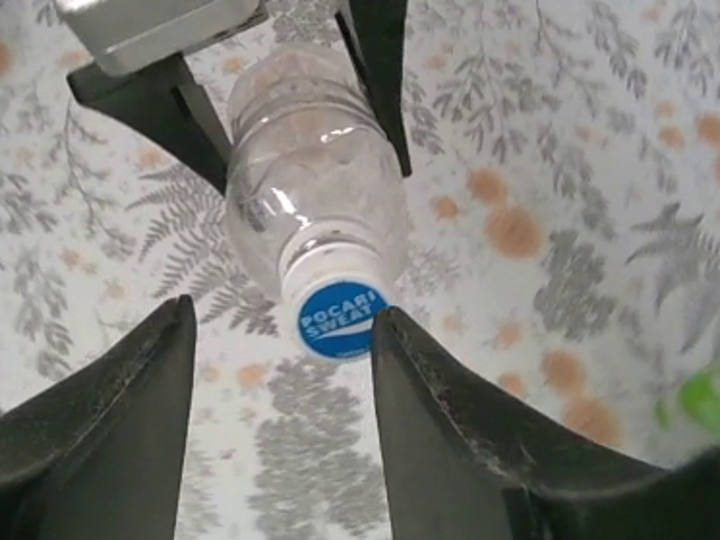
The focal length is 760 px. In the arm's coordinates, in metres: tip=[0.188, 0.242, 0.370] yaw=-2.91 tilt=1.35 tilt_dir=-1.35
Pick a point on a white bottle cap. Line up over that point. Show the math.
White bottle cap: pixel (339, 283)
Going straight down, the gripper lands at: (264, 523)
Gap right in the image ≈ 0.016 m
Gap up in the image ≈ 0.023 m
Image right, in the arm's axes = (cos(yaw), sin(yaw)) = (cos(-2.91), sin(-2.91)) = (-0.973, -0.230)
Image up, in the arm's axes = (-sin(yaw), cos(yaw)) = (0.230, -0.973)
Move = gap right × image right + gap up × image up = 0.016 × (-0.973, -0.230) + 0.023 × (0.230, -0.973) = (-0.010, -0.026) m
Target = tip + move = (0.188, 0.242) + (-0.010, -0.026) = (0.178, 0.216) m
Distance to move = √((-0.010)² + (-0.026)²) = 0.028 m
Lined up before the move (within 0.02 m)? 0.028 ≥ 0.02, so no
